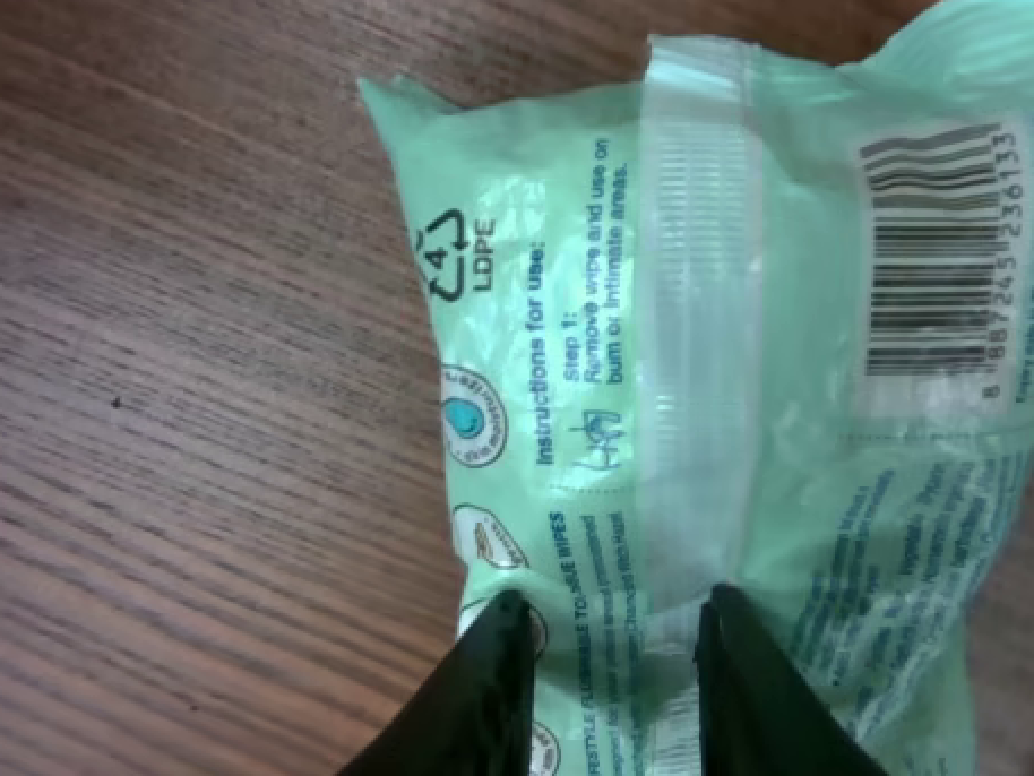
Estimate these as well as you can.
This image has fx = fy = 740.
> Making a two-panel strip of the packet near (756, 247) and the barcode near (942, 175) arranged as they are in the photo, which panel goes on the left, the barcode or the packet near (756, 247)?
the packet
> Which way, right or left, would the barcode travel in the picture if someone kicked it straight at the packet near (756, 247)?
left
